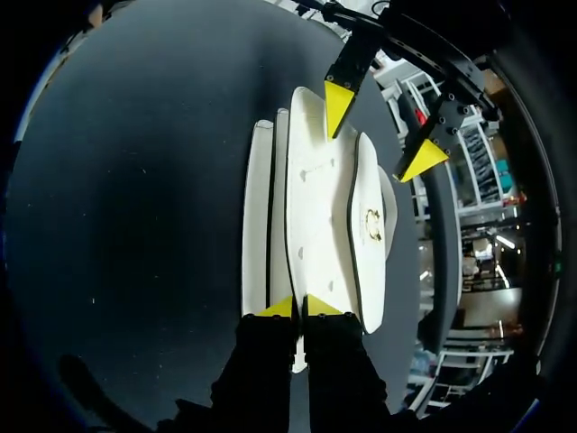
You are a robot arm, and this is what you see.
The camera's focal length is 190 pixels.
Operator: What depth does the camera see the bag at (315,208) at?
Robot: 0.115 m
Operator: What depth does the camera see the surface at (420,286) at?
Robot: 0.385 m
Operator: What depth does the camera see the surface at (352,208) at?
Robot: 0.126 m
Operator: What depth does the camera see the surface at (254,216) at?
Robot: 0.148 m
